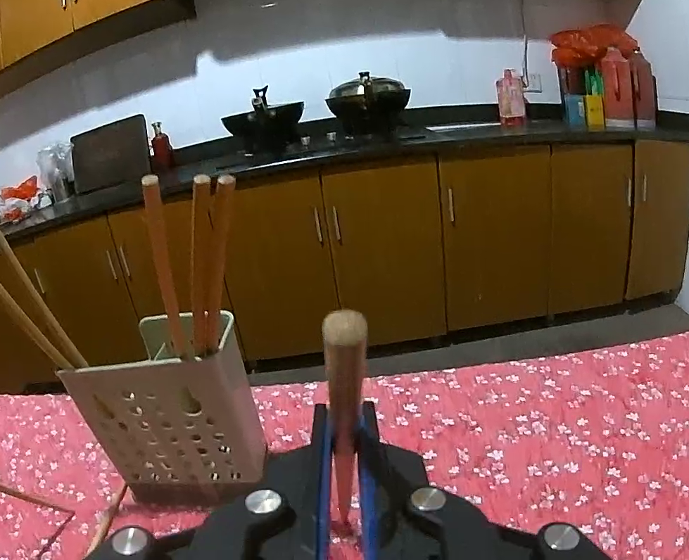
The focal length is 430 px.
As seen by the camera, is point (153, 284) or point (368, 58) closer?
point (153, 284)

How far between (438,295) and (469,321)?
17.1cm

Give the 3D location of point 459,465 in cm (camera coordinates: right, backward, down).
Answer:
(9.3, -31.7, 14.8)

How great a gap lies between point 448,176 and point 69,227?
1353mm

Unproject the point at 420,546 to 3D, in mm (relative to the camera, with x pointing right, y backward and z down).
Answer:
(13, -64, 46)

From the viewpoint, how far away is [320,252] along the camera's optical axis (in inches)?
56.77

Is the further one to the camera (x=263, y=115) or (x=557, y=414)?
(x=263, y=115)

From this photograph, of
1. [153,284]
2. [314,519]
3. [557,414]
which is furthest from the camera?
[153,284]

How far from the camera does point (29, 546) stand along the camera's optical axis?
0.249 meters

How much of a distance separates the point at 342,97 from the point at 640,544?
1.555m

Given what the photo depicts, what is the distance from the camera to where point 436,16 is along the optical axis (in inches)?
64.96

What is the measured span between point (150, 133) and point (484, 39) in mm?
1585

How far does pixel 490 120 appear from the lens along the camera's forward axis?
5.952ft

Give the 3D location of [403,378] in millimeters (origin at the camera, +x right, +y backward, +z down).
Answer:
(61, -437, 102)

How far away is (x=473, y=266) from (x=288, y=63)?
115.9 cm

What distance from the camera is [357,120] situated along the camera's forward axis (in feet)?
5.010

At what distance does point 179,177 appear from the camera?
147.7 cm

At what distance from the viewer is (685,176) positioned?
53.27 inches

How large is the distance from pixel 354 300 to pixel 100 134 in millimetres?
1428

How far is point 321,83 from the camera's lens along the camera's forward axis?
5.745 ft

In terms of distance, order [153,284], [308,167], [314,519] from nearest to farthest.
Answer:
1. [314,519]
2. [308,167]
3. [153,284]

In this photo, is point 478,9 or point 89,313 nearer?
point 89,313

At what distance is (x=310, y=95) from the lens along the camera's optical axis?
176.9cm
